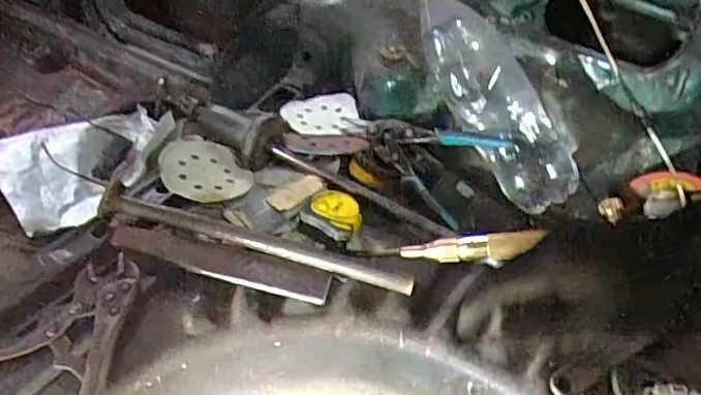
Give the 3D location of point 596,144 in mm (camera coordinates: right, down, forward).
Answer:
(350, -76, 831)

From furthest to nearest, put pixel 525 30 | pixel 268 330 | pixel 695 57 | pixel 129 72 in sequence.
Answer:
pixel 129 72, pixel 525 30, pixel 695 57, pixel 268 330

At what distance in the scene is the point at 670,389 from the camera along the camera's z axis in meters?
0.61

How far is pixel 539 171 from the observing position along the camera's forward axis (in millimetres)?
767

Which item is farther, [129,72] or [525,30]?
[129,72]

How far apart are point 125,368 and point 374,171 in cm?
39.1

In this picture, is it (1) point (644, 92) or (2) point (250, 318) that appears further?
(1) point (644, 92)

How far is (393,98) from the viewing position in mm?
824

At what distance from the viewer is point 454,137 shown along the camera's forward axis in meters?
0.77

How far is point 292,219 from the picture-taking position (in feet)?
2.36

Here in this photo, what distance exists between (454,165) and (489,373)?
29.9cm

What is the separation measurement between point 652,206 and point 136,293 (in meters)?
0.65

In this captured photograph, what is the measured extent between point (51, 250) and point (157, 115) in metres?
0.74

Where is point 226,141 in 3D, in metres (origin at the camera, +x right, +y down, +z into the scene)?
(-0.177, -0.081, 0.837)

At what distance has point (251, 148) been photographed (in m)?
0.76

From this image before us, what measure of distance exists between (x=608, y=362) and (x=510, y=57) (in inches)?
16.88

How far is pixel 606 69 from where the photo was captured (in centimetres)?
79.6

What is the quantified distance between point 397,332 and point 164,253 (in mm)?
279

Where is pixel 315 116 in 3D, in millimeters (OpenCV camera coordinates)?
(-53, -124, 892)

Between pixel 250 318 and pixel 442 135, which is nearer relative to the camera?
pixel 250 318

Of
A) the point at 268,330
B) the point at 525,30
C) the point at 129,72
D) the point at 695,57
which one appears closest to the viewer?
the point at 268,330

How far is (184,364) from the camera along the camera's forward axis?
0.61 metres

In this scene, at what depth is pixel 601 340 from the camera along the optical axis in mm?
646
